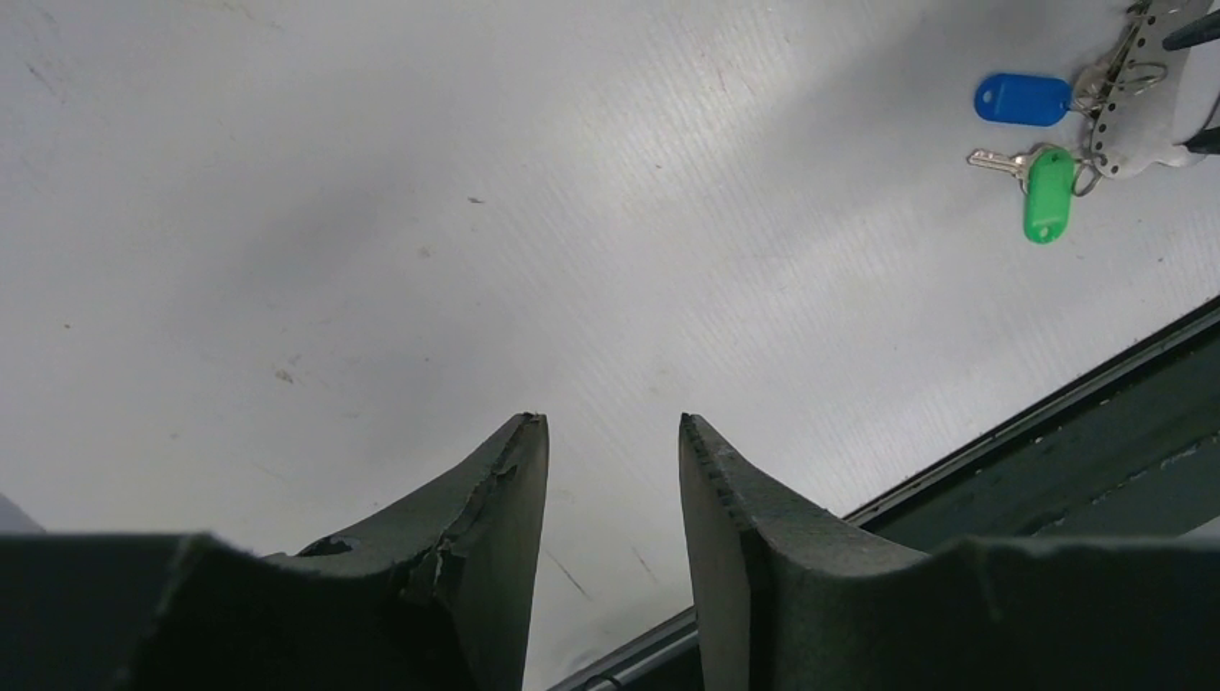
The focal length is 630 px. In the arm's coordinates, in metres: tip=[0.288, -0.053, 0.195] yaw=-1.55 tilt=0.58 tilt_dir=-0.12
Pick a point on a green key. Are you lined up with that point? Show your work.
Green key: at (1052, 169)
Spot straight below the gripper: (586, 282)
Error right in the picture ~ 0.235 m
Error up in the picture ~ 0.056 m
Picture right, in the arm's axes = (cos(yaw), sin(yaw)) = (cos(-1.55), sin(-1.55)) = (0.021, -1.000)
Picture up, in the arm's axes = (-sin(yaw), cos(yaw)) = (1.000, 0.021)
Move = error right * picture right + error up * picture up = 0.235 * (0.021, -1.000) + 0.056 * (1.000, 0.021) = (0.061, -0.234) m
New position = tip + move = (0.288, -0.053) + (0.061, -0.234) = (0.349, -0.287) m
Distance to move = sqrt(0.061**2 + (-0.234)**2) = 0.242 m
Lined up (within 0.02 m)? 0.242 >= 0.02, so no
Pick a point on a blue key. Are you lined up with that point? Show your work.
Blue key: at (1019, 100)
Spot straight below the gripper: (586, 282)
Error right in the picture ~ 0.209 m
Error up in the picture ~ 0.089 m
Picture right, in the arm's axes = (cos(yaw), sin(yaw)) = (cos(-1.55), sin(-1.55)) = (0.021, -1.000)
Picture up, in the arm's axes = (-sin(yaw), cos(yaw)) = (1.000, 0.021)
Move = error right * picture right + error up * picture up = 0.209 * (0.021, -1.000) + 0.089 * (1.000, 0.021) = (0.093, -0.207) m
New position = tip + move = (0.288, -0.053) + (0.093, -0.207) = (0.381, -0.260) m
Distance to move = sqrt(0.093**2 + (-0.207)**2) = 0.227 m
Lined up (within 0.02 m)? 0.227 >= 0.02, so no
